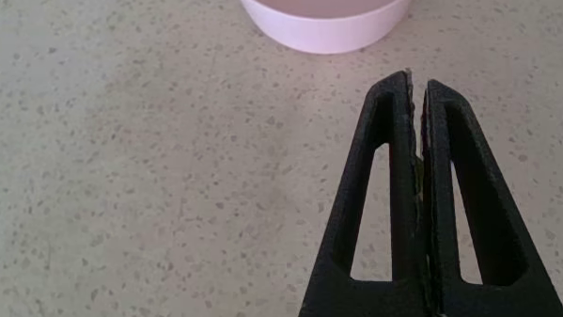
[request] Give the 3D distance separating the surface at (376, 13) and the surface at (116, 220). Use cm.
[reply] 17.0 cm
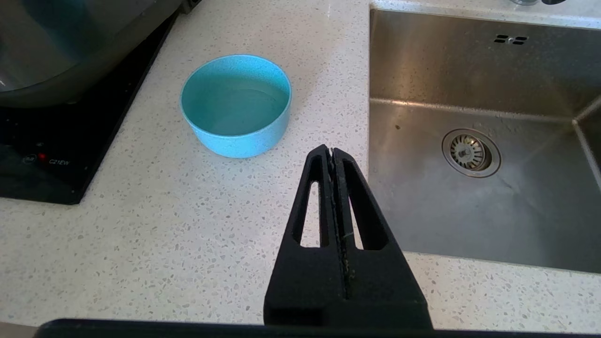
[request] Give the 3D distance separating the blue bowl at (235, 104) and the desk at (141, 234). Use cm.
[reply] 16.6 cm
